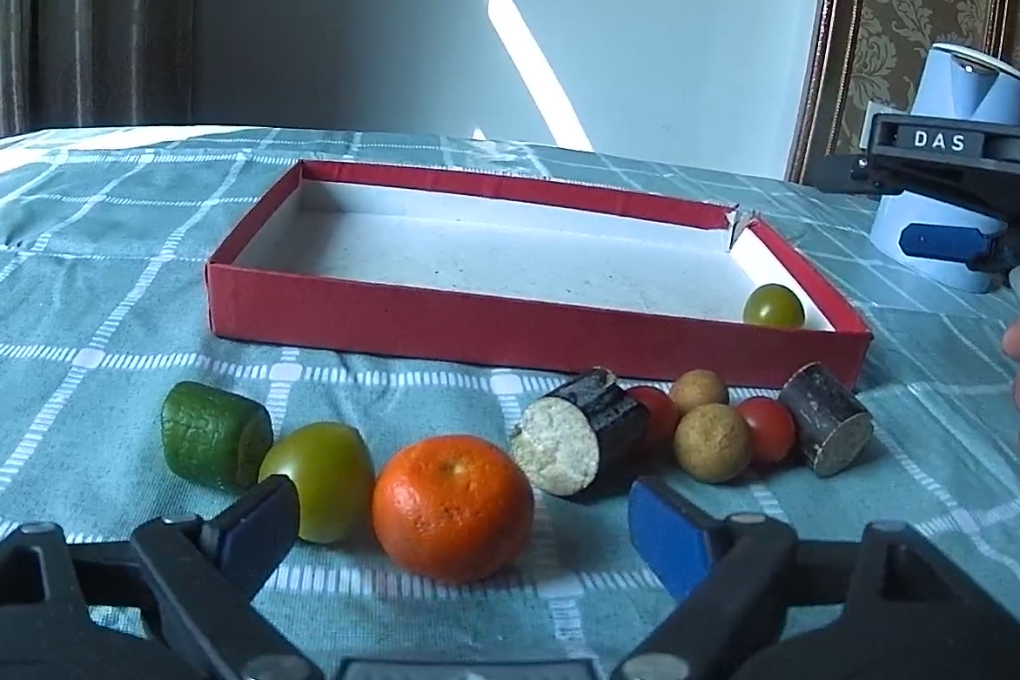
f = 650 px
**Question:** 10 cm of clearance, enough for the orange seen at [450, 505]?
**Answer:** yes

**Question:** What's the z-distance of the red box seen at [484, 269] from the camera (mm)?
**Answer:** 366 mm

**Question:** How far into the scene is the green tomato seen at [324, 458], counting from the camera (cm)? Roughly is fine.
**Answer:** 17 cm

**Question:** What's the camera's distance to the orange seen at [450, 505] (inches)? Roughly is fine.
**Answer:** 6 in

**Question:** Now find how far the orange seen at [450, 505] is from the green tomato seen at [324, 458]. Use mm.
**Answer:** 37 mm

